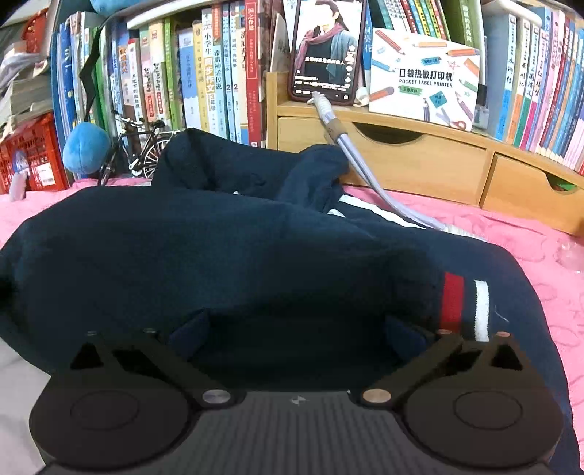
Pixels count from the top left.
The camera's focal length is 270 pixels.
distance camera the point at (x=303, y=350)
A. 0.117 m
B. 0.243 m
A
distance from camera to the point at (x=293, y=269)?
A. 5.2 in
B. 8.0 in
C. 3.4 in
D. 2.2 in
A
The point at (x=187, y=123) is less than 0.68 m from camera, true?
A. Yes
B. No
A
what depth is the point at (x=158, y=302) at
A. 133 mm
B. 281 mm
A
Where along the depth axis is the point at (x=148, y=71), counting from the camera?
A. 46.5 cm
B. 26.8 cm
B
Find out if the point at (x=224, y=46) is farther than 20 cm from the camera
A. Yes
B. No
A
